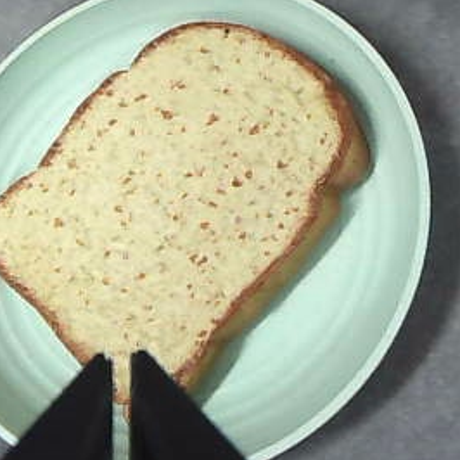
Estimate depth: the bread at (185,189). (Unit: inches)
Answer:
The depth is 11.5 inches.
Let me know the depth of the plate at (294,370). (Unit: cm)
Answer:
The camera is 27.5 centimeters from the plate at (294,370).
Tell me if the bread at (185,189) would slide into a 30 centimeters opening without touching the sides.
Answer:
yes
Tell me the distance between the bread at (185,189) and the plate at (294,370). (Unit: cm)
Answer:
About 7.6 centimeters.
